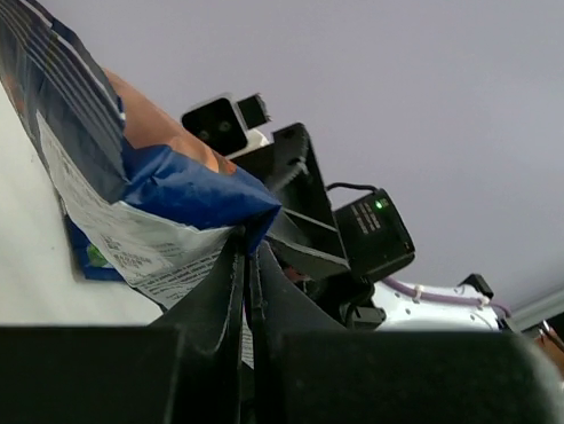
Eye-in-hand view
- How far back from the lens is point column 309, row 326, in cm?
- Around 8.0 cm.
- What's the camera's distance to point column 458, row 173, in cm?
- The depth is 74.5 cm.
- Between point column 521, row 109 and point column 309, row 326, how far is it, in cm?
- Approximately 75.7 cm.
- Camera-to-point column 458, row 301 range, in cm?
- It's 47.9 cm away.
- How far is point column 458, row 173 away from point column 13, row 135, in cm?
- My estimate is 65.5 cm.
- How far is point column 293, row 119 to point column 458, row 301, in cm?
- Best guess: 39.6 cm.
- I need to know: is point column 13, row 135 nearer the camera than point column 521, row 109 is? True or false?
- True.
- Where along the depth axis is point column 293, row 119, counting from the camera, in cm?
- 74.0 cm from the camera.
